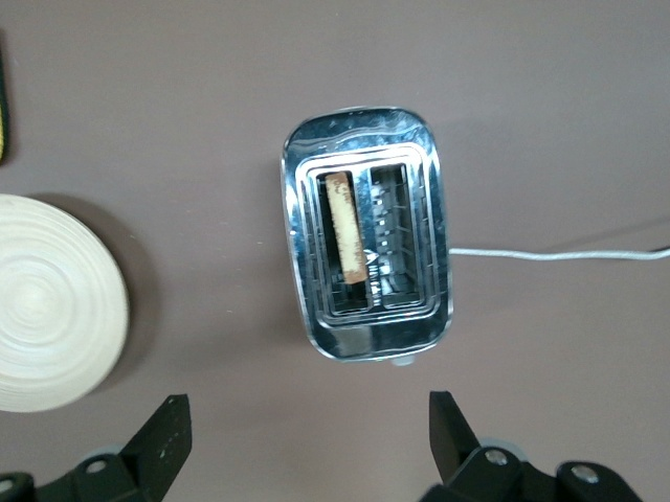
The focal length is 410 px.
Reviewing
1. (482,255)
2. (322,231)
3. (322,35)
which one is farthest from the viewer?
(482,255)

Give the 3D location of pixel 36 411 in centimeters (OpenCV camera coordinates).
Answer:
(-45.8, 24.2, 61.0)

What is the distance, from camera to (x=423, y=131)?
0.38 metres

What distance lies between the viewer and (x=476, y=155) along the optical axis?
1.843 ft

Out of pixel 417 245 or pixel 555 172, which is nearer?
pixel 417 245

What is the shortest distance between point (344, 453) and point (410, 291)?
1.092 ft

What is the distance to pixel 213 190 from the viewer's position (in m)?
0.56

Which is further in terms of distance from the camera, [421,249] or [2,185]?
[2,185]

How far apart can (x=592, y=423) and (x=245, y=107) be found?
0.69 m

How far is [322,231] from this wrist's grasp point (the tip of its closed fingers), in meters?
0.25

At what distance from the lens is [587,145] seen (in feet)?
1.84

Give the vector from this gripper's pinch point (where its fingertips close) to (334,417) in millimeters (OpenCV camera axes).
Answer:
(6, 190, 447)

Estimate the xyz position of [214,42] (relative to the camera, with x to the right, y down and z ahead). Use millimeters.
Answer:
(-166, -283, 540)

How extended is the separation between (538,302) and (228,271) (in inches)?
17.81

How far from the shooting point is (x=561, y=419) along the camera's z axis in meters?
0.61

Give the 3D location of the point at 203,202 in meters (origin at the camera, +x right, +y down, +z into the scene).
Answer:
(-0.188, -0.071, 0.567)

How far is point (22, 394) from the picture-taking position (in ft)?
1.93

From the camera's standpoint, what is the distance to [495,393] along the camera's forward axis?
0.61 meters

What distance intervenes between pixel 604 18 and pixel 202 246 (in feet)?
2.07

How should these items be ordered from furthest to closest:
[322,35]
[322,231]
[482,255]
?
[482,255] → [322,35] → [322,231]

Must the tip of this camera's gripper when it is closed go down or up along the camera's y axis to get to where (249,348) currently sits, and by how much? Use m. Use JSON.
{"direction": "down", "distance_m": 0.082}

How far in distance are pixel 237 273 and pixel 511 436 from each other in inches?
19.04

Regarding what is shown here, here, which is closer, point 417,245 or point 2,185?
point 417,245

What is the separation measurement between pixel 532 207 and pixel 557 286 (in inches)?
4.80

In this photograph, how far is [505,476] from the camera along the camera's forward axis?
0.10m

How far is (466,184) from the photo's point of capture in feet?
1.86

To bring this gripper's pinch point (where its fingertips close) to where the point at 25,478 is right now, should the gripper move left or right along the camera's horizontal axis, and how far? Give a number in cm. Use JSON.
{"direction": "left", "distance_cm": 6.6}
